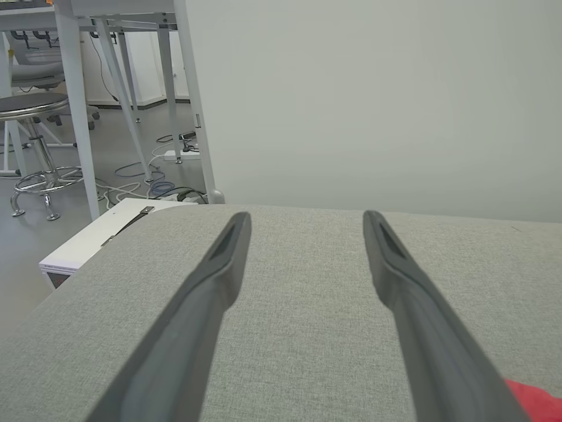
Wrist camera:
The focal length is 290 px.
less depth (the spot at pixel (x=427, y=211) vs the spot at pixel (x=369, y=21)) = spot at pixel (x=369, y=21)
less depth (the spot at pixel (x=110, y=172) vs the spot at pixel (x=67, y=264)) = spot at pixel (x=67, y=264)
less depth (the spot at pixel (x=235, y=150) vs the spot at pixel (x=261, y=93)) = spot at pixel (x=261, y=93)
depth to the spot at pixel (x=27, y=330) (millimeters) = 316
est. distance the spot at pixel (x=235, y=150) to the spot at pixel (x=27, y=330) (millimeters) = 533
